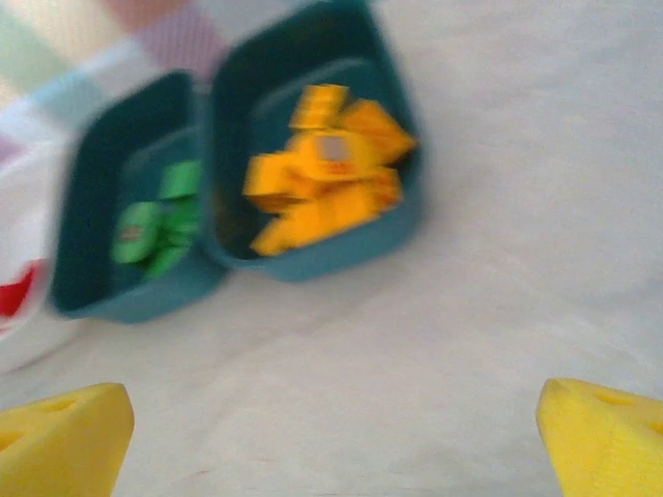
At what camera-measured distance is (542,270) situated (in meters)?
0.25

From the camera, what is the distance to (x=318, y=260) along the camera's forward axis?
0.905 ft

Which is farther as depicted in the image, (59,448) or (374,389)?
(374,389)

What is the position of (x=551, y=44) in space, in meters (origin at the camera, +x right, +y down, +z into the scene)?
(0.179, -0.164, 0.320)

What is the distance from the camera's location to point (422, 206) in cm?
29.9

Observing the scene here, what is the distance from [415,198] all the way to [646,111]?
0.17 metres

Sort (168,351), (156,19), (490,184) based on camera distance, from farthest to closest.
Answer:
(156,19) > (168,351) > (490,184)

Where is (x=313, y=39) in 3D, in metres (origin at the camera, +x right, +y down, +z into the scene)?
(-0.012, -0.195, 0.376)

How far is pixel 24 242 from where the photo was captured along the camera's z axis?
0.50 meters

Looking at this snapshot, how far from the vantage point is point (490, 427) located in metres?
0.23

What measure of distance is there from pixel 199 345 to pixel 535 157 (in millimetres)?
293

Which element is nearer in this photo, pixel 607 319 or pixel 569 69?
pixel 607 319

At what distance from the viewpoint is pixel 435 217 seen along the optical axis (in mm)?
297

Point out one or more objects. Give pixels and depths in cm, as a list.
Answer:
- yellow lego (312, 171): 28.6 cm

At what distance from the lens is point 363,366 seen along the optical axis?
272mm

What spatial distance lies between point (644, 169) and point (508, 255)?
0.10 metres

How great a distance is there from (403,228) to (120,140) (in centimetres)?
35.3

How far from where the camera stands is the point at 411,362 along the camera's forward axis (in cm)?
26.0
